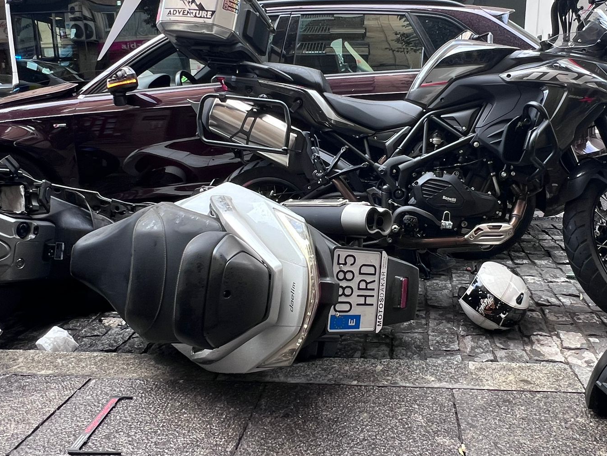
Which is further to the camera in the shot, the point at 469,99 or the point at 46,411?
the point at 469,99

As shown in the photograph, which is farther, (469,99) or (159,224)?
(469,99)

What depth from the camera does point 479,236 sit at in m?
3.06

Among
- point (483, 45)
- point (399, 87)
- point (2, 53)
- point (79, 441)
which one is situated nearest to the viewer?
point (79, 441)

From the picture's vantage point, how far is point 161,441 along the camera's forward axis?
7.22 feet

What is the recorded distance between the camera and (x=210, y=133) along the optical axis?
3.50 m

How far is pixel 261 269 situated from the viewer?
208 cm

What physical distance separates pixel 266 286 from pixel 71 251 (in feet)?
4.35

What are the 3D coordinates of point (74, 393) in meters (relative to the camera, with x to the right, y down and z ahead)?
(-0.95, 0.69, 2.55)

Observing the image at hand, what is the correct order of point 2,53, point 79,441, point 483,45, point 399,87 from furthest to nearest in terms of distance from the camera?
point 2,53 → point 399,87 → point 483,45 → point 79,441

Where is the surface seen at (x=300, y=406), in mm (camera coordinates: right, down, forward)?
(-8, 702, 2352)

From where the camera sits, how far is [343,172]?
3.33 meters

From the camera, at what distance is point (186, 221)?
2.25 meters

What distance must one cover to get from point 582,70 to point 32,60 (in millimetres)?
11571

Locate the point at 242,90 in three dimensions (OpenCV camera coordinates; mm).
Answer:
(-354, -811, 3453)

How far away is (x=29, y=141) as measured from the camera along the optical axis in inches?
187

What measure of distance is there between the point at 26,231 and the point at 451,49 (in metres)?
2.44

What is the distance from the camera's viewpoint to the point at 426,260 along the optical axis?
4.11m

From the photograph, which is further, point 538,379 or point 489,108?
point 489,108

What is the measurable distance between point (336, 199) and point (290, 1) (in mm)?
2667

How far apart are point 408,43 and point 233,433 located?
385 centimetres

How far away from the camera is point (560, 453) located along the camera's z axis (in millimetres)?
1968

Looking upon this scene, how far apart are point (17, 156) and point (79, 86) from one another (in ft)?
2.50
